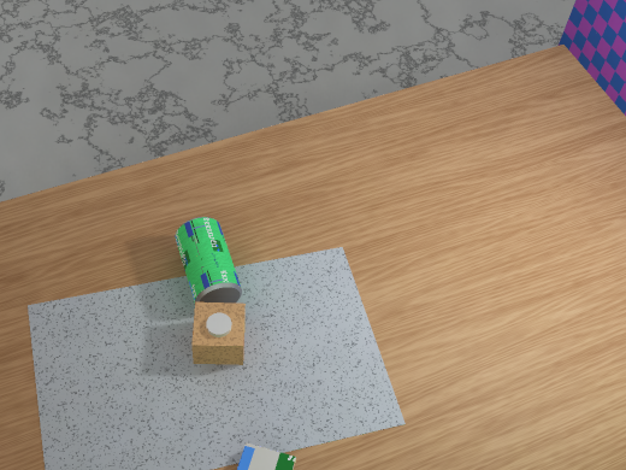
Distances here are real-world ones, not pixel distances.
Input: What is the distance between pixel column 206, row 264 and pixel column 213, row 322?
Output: 8.7 centimetres
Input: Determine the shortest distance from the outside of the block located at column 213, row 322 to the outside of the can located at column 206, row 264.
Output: 0.6 centimetres
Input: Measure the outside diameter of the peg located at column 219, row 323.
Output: 3.2 centimetres
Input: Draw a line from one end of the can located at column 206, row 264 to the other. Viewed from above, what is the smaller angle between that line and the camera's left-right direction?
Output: 71 degrees
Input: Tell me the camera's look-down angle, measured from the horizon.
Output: 54 degrees
